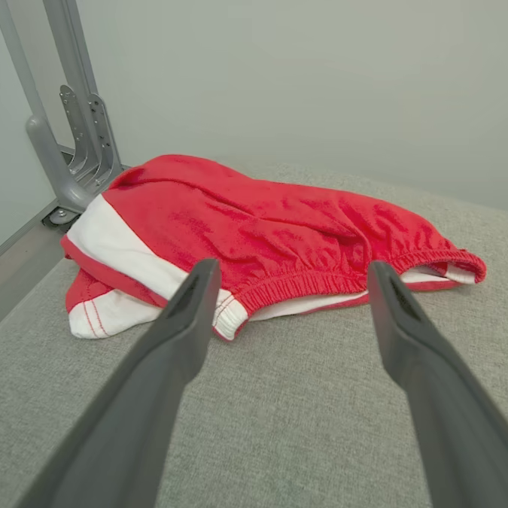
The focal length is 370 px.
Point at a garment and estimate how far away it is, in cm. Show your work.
Pixel: (294, 237)
Opposite edges: (62, 245), (466, 251)
Size in the image = √((466 − 62)² + (251 − 245)²) = 404 px
Actual size ≈ 28.6 cm
Distance = focal length × actual size / size in the image = 370 × 28.6 / 404 = 26.2 cm
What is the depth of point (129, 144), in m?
0.799
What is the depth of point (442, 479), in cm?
6.1
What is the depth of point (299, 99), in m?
0.622
